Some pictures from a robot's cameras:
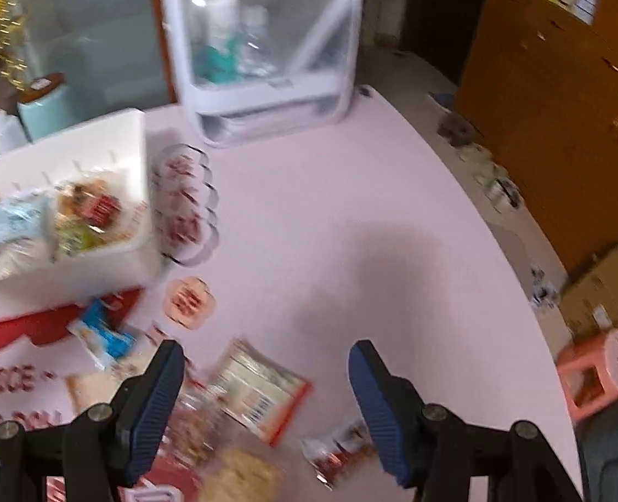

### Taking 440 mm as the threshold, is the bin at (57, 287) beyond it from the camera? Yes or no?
No.

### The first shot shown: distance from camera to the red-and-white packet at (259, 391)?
~272 mm.

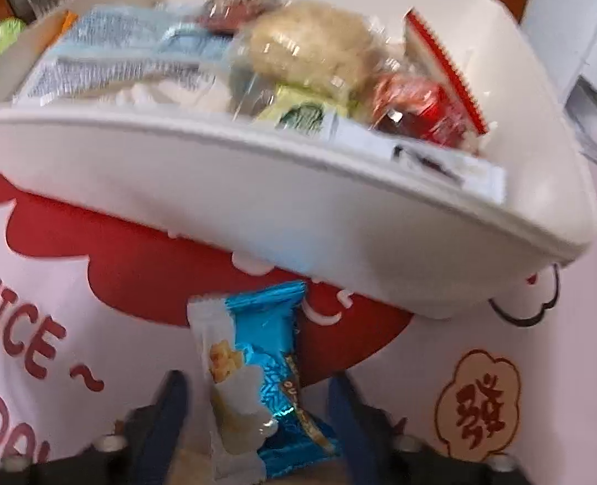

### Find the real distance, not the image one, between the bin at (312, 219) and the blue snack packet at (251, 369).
~55 mm.

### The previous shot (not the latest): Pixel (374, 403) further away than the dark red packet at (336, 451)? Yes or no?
No.

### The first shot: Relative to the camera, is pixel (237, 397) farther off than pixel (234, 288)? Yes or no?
No.

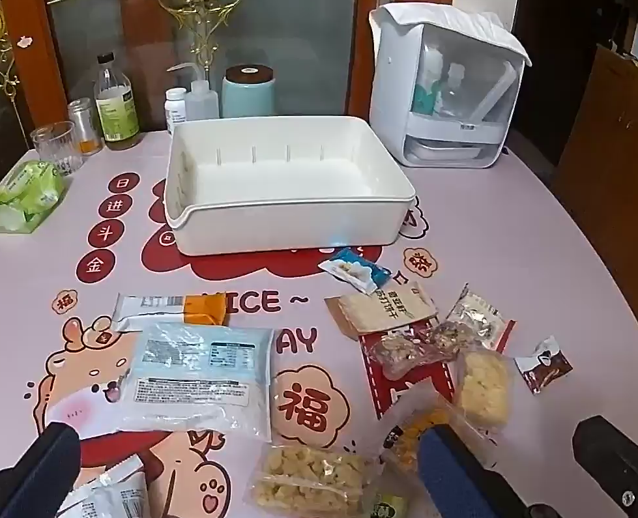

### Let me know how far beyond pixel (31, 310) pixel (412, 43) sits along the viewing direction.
~161 mm.

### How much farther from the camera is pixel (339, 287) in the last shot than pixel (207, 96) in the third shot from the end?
102 mm.

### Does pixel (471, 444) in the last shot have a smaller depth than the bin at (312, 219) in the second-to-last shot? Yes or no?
No.

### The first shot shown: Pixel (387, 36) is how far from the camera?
~2596 mm.

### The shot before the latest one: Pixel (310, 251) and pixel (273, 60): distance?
~94 mm.

